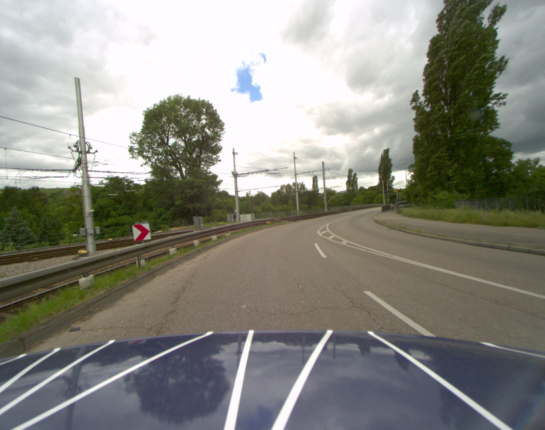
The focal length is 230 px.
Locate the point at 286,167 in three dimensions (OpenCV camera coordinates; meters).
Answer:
(1.59, -6.19, 30.72)

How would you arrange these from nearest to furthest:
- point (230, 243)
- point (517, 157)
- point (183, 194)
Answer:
point (230, 243)
point (517, 157)
point (183, 194)

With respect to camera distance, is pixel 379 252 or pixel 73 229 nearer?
pixel 379 252

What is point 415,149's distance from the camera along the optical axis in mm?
29380

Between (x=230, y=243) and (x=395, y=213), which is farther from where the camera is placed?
(x=395, y=213)

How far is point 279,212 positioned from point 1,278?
3629cm

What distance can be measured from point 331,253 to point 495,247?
5601 millimetres

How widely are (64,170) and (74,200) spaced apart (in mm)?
34371

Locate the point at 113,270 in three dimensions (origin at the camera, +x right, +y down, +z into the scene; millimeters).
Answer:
(-3876, 1350, 5289)

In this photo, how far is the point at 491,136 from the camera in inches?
1217

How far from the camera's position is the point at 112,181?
38.2 metres

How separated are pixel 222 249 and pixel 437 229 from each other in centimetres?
1226

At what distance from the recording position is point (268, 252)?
9.06m

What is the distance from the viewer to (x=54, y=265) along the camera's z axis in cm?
1228

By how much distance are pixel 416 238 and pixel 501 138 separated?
25.7 m

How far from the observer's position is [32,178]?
16498 millimetres

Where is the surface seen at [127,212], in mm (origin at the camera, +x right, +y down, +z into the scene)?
(-27544, -342, 41332)

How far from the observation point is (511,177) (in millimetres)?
27709

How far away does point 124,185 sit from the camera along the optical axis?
3938 centimetres

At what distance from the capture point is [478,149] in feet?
83.5

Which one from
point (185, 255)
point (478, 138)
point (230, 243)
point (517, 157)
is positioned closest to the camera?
point (185, 255)

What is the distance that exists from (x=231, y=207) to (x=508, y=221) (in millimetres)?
35549

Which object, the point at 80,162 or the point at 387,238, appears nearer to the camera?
the point at 387,238
